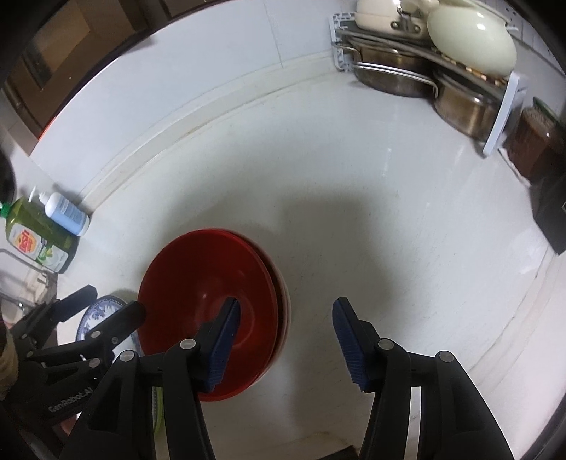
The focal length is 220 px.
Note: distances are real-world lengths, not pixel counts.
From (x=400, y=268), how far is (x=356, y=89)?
1.233 ft

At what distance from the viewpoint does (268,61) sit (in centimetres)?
34.1

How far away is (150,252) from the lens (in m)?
0.267

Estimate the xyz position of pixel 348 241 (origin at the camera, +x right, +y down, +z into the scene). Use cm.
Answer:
(6.3, -0.2, 21.5)

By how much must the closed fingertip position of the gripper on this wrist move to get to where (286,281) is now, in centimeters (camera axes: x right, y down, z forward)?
(-0.1, 0.1, 8.1)

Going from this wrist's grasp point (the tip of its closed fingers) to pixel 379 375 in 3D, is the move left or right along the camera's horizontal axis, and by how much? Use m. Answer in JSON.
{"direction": "right", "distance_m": 0.032}

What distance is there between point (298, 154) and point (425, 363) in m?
0.283

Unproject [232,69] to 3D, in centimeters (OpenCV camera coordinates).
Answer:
(-10.8, -34.9, 32.7)

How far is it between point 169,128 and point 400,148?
42.4 centimetres

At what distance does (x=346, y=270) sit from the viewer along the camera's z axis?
0.203 metres

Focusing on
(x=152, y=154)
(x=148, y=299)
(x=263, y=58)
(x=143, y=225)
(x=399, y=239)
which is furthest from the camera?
(x=152, y=154)

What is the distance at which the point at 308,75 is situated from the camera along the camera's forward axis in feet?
1.280

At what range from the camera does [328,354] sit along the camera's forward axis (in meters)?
0.173

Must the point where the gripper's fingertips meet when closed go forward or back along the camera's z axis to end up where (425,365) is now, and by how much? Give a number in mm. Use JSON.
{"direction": "back", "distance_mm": 65}

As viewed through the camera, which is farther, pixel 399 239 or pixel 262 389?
pixel 399 239

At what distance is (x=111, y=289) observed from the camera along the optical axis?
0.257 m

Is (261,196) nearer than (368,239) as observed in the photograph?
No

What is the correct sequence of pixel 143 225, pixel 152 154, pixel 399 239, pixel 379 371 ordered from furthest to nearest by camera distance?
pixel 152 154, pixel 143 225, pixel 399 239, pixel 379 371

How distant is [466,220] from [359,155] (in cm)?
16.3

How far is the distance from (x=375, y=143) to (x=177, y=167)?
329mm

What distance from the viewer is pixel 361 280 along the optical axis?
195mm

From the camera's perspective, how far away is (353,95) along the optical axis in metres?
0.339

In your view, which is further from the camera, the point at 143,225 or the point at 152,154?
the point at 152,154

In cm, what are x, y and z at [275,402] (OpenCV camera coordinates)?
(-1.0, 14.4, 16.0)

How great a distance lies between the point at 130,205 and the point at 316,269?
0.362 metres

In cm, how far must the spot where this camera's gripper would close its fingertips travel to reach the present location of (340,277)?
8.8

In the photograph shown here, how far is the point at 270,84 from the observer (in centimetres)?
37.9
